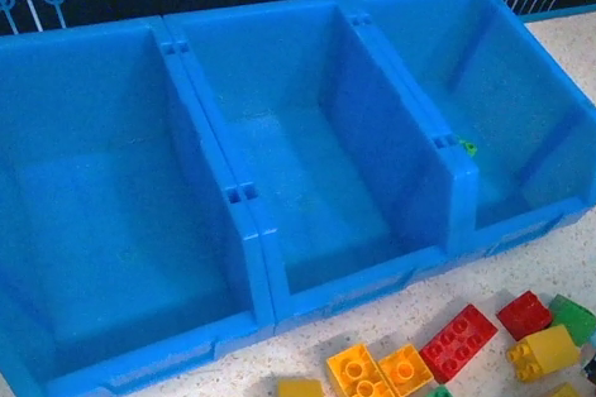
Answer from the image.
For horizontal centring in the photo, must the yellow brick located at <405, 369> travel left or right?
[A] left [B] right
[A] left
Can you tell me if the yellow brick located at <405, 369> is too wide for a gripper that opens to 5 centimeters?
[A] No [B] Yes
[A] No
